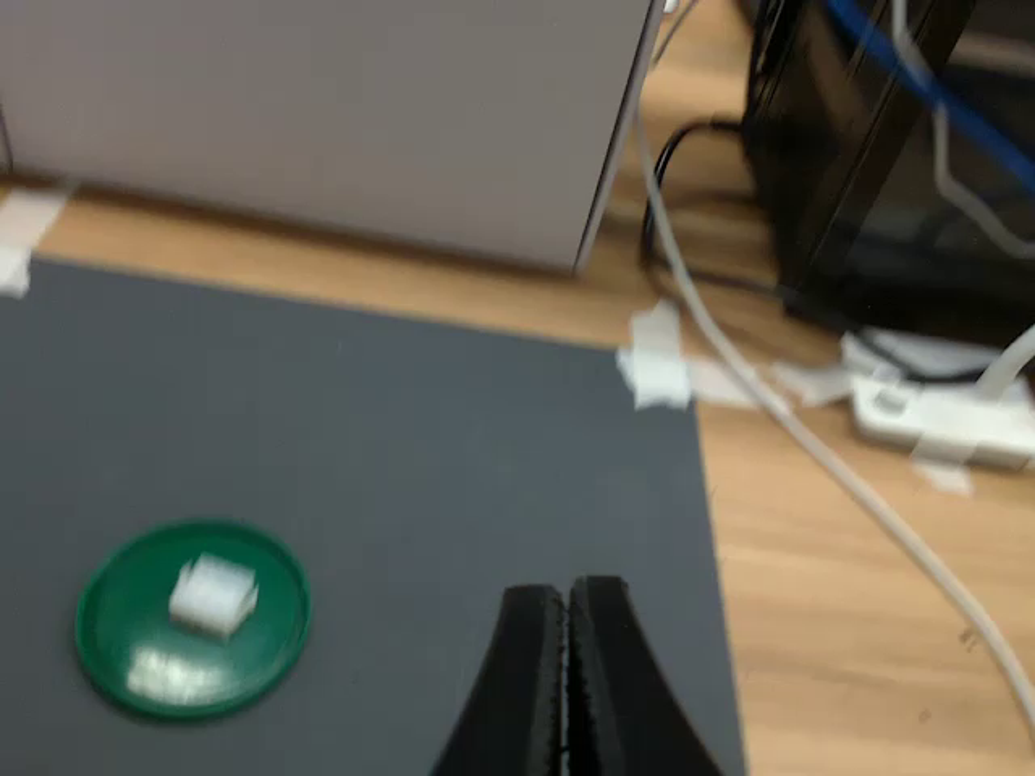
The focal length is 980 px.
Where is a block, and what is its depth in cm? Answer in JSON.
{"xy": [214, 592], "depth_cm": 38.6}
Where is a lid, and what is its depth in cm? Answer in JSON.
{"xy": [115, 608], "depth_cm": 38.1}
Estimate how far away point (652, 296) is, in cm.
58.4
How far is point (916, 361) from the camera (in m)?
0.566
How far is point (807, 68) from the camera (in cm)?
61.0
